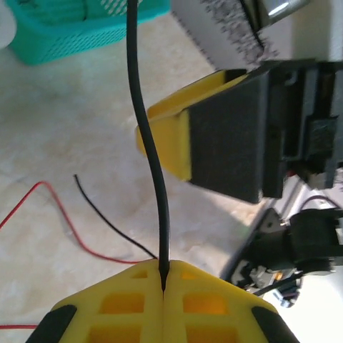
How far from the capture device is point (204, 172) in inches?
5.17

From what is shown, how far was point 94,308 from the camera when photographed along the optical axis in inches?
2.48

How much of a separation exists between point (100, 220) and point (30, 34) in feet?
0.740

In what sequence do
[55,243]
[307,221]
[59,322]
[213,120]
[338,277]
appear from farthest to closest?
[338,277]
[307,221]
[55,243]
[213,120]
[59,322]

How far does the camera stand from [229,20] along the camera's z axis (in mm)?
645

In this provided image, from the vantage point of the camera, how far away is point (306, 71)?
119 mm

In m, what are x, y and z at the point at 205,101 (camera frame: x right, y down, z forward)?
(0.014, -0.030, 0.120)

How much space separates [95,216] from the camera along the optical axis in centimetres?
35.5

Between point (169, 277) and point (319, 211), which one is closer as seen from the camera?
point (169, 277)

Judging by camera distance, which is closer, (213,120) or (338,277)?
(213,120)

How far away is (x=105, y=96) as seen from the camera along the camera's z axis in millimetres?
438

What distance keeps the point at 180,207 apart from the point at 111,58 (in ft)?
0.913

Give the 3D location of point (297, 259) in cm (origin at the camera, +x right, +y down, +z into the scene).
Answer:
(17.8, 12.5, 40.0)

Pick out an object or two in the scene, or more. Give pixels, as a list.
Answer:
- black cable [143, 122]

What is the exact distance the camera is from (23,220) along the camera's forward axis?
0.304 m

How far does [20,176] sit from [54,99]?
125 millimetres

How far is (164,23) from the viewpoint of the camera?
1.995 feet

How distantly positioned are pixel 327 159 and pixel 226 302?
97mm
